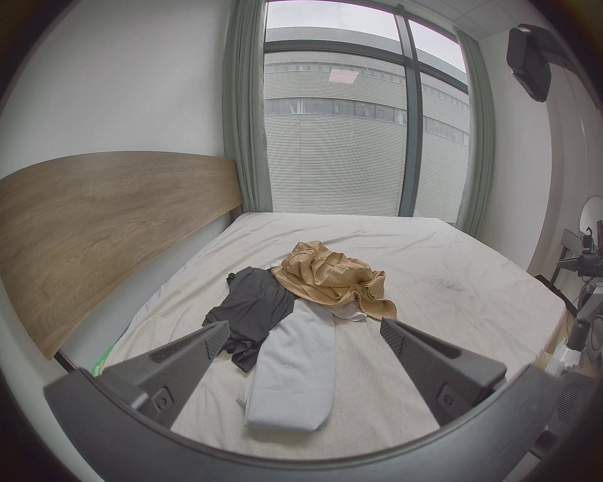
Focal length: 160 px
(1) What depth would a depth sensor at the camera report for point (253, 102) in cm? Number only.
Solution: 100.5
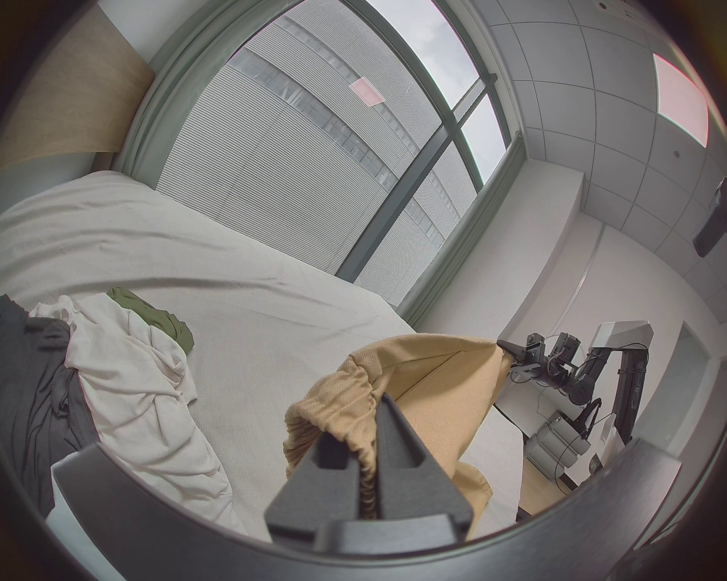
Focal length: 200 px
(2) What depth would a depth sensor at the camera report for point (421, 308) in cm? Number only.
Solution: 202.5
